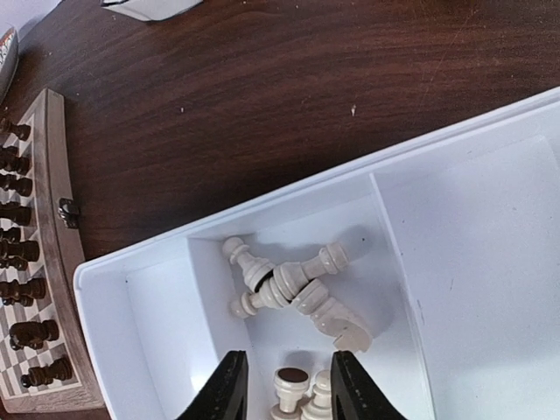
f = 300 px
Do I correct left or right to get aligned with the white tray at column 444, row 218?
Right.
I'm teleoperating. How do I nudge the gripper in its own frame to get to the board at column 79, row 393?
Left: 14.9 cm; down: 9.5 cm; forward: 2.0 cm.
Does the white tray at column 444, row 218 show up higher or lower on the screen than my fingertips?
Higher.
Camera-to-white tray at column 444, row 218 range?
Approx. 12.0 cm.
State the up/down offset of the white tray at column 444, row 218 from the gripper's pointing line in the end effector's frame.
Up: 3.4 cm.
